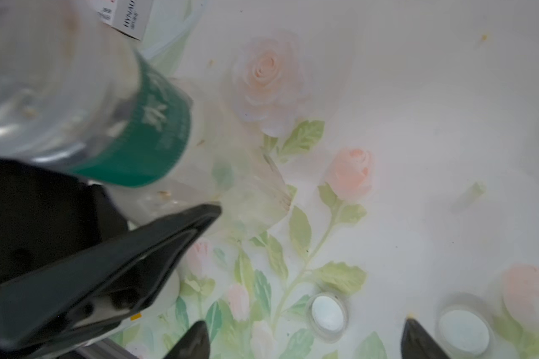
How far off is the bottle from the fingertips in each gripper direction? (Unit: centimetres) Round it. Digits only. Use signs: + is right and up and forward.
(-5, +5, +2)

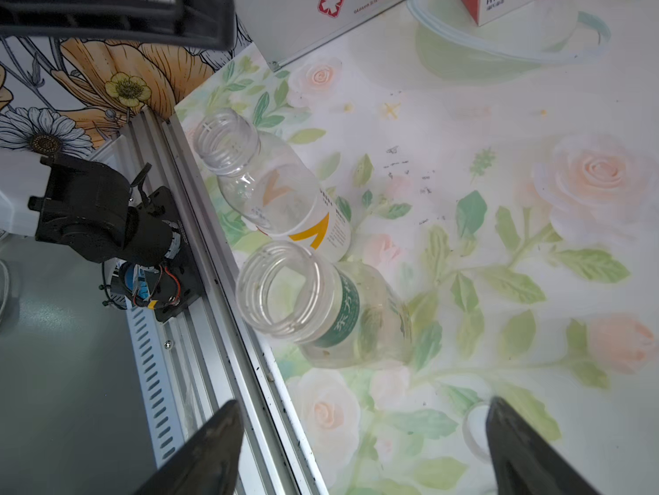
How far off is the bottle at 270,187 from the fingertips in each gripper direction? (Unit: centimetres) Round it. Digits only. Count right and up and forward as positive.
(-7, +2, +15)

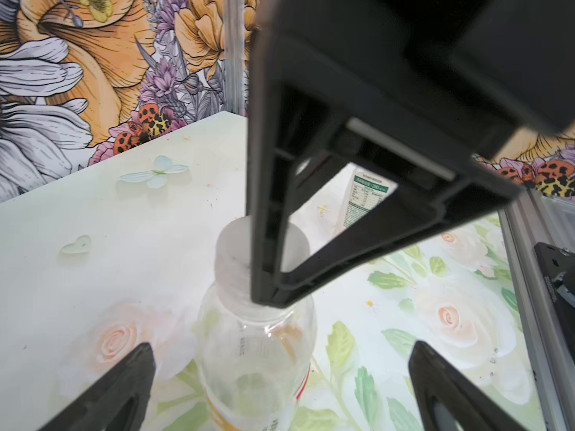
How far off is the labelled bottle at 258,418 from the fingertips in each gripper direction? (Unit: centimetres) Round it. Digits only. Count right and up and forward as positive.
(-1, -6, +1)

